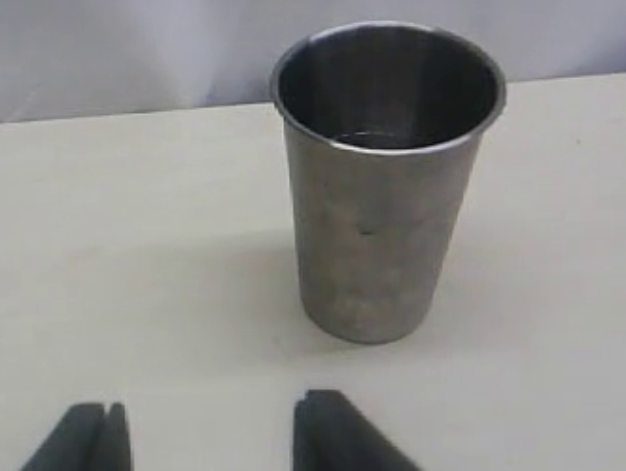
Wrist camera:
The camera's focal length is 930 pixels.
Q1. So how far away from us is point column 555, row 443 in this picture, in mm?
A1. 406 millimetres

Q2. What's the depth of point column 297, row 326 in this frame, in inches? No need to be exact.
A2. 18 inches

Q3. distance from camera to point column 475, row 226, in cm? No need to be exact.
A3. 51 centimetres

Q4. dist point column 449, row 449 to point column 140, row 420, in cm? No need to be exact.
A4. 13 centimetres

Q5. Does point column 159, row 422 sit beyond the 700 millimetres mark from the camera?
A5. no

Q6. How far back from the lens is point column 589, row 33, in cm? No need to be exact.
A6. 61 centimetres

